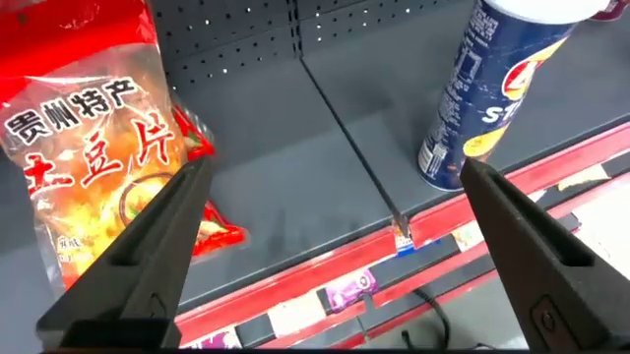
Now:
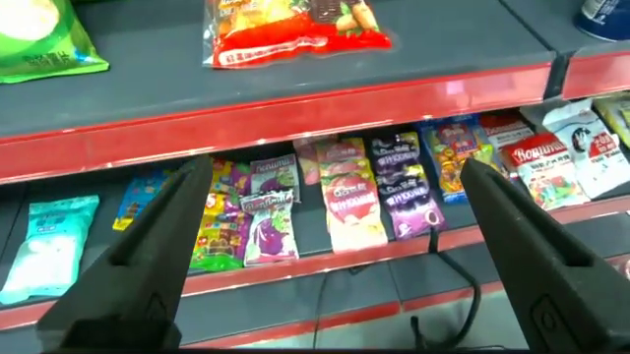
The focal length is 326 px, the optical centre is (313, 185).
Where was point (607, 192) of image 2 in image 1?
hidden
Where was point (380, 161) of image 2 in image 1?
hidden
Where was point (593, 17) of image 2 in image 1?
[426, 172]
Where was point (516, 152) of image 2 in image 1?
hidden
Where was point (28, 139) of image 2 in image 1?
out of view
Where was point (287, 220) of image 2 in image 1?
hidden
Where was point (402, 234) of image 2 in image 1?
[337, 305]
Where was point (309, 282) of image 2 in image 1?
hidden
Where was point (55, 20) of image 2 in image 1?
out of view
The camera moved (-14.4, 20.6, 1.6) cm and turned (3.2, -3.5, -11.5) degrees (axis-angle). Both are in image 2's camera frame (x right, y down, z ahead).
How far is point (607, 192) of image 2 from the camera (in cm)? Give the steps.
In image 1: hidden, so can't triangulate
Depth ≈ 72.3 cm
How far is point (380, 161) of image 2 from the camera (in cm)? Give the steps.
In image 1: hidden, so can't triangulate
Depth ≈ 75.4 cm
